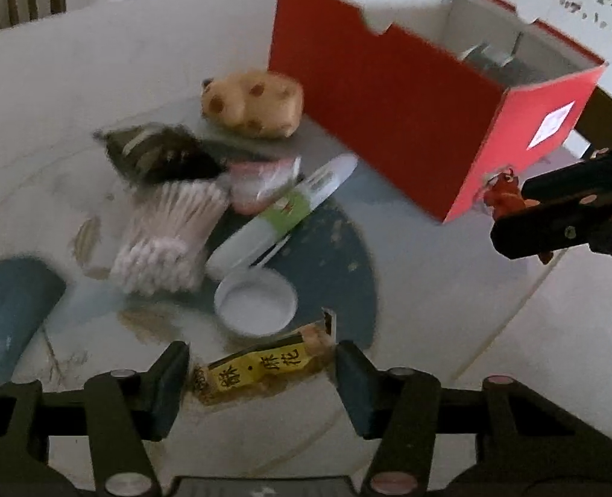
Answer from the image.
1. Estimate the camera's range to pixel (465, 290). Report lengths in inches.
Pixel (465, 290) sits about 10.7 inches away.
2. How far does pixel (202, 419) sit from the yellow snack packet at (261, 373), in inches?
2.5 inches
3. Which is closest to the camera between pixel (202, 419) and the white lid at (256, 305)?
I'd say pixel (202, 419).
4. In terms of distance to the camera, which is greater: pixel (248, 149) or the yellow snack packet at (261, 373)?
Pixel (248, 149) is the farther one.
5. distance camera pixel (603, 92)
Report lengths in inches.
Its depth is about 20.7 inches.
